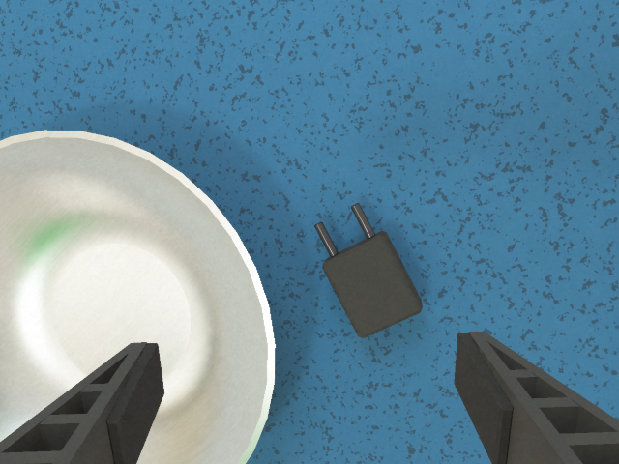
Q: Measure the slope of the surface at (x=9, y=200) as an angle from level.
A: 45 deg.
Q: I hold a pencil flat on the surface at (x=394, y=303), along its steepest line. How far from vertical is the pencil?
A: 90 deg.
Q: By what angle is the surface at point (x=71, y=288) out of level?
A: 0 deg.
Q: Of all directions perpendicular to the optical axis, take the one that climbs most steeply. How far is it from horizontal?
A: 13 deg.
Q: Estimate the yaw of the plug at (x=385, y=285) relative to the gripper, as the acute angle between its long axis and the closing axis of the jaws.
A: 64 deg.
